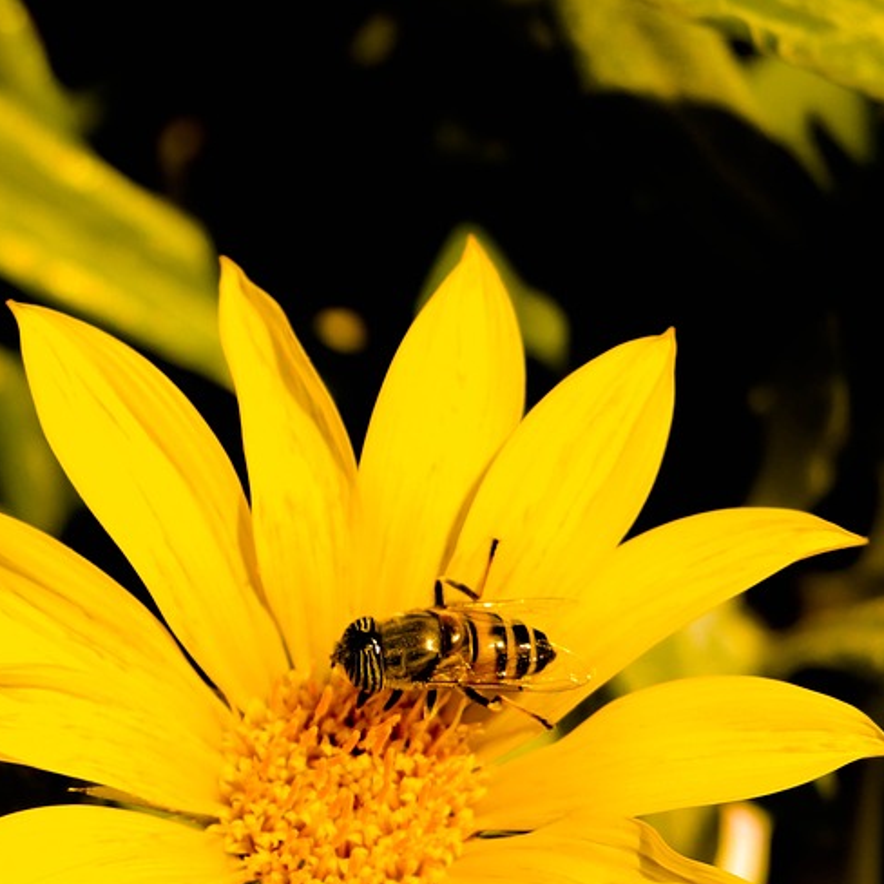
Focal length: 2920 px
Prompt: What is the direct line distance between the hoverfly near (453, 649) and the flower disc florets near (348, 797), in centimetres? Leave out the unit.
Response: 1

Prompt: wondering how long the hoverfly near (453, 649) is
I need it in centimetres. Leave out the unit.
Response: 1

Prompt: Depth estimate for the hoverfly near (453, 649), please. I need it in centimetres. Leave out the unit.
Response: 13

